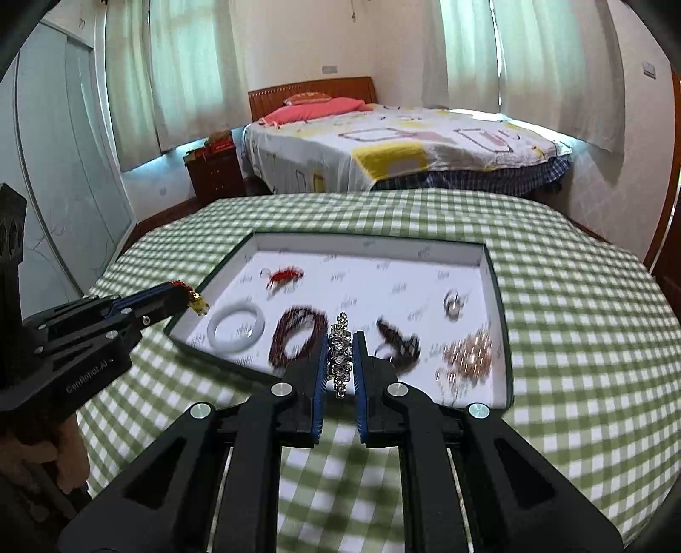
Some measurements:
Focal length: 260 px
The spot at (187, 118) has a depth from the camera of one hundred seventy-four centimetres.
Of the spot at (232, 278) and the spot at (141, 220), the lower depth value goes to the spot at (232, 278).
The estimated distance from the spot at (284, 125) to the spot at (393, 66) is one hundred thirty-six centimetres.
The distance from the camera to the spot at (393, 66) is one hundred ninety-seven centimetres.
Of the spot at (284, 125) and the spot at (519, 370), the lower depth value goes to the spot at (519, 370).
The distance from the camera to the spot at (352, 177) is sixty-one centimetres.
